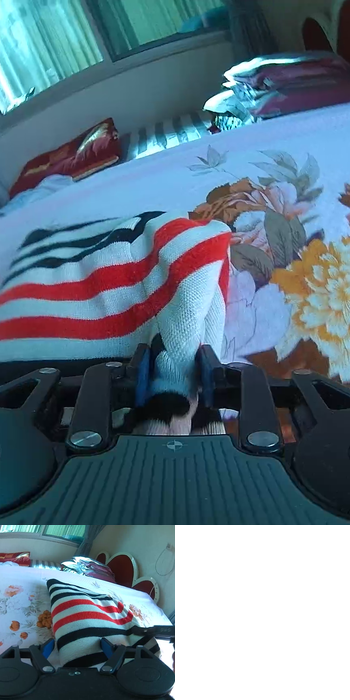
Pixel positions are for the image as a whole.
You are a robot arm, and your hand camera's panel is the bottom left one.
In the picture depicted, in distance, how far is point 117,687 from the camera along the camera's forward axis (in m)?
0.043

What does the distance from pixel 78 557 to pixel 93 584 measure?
0.906 metres

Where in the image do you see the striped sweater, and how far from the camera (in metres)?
(87, 616), 0.165 metres

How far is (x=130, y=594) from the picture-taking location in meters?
0.597

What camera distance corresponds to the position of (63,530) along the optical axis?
149.1 cm

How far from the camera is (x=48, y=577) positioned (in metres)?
0.354

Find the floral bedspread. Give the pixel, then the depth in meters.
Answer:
[6, 608], 0.171 meters

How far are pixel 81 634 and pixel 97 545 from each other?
1.982 m

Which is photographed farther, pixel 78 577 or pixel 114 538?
pixel 114 538

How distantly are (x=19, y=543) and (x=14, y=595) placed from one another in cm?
161.5

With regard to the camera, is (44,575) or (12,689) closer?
(12,689)

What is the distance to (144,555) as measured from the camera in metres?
1.046

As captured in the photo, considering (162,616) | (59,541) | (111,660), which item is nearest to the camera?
(111,660)

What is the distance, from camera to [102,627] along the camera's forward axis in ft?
0.544

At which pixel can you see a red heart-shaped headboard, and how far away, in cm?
(122, 569), 131.6 cm

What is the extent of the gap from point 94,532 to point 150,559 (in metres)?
1.085

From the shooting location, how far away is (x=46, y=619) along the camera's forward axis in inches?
8.12

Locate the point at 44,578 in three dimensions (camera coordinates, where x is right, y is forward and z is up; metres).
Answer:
(-0.160, 0.334, 0.129)

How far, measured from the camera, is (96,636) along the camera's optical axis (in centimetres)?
14.8

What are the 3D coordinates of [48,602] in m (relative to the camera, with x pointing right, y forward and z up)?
(-0.103, 0.250, 0.028)
